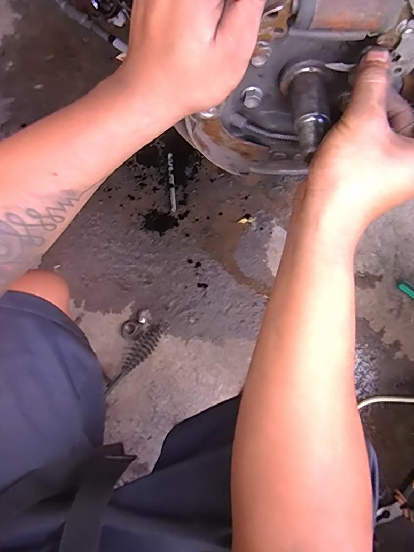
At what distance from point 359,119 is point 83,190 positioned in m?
0.18

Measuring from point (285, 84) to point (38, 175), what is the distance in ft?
0.66

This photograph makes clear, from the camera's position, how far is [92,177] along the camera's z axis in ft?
0.75

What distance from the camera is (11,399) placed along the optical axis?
0.39 m

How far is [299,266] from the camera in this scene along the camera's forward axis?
0.25 meters

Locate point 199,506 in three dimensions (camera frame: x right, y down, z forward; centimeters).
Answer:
(-0.7, 20.0, 35.8)

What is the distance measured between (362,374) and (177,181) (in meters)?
0.53

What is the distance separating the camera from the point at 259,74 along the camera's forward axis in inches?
11.37

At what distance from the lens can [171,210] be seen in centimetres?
79.6

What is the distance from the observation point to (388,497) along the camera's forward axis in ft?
2.15

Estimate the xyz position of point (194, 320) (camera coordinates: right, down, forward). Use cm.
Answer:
(-2.4, 8.1, 73.5)

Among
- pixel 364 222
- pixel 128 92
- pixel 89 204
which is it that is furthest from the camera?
pixel 89 204

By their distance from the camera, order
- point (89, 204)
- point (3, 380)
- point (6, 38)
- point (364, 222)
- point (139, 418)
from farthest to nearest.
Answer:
1. point (6, 38)
2. point (89, 204)
3. point (139, 418)
4. point (3, 380)
5. point (364, 222)

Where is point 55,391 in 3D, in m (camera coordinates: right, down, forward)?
(-0.163, 0.121, 0.420)

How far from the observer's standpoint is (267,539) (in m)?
0.24

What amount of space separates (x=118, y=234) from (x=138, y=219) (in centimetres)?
5.4

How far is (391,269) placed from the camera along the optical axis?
0.76 metres

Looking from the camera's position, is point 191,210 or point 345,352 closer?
point 345,352

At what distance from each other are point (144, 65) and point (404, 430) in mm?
727

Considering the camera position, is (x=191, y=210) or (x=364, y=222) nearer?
(x=364, y=222)

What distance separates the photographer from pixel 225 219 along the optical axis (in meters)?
0.78

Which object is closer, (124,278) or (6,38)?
(124,278)

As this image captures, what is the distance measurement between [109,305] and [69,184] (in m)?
0.55
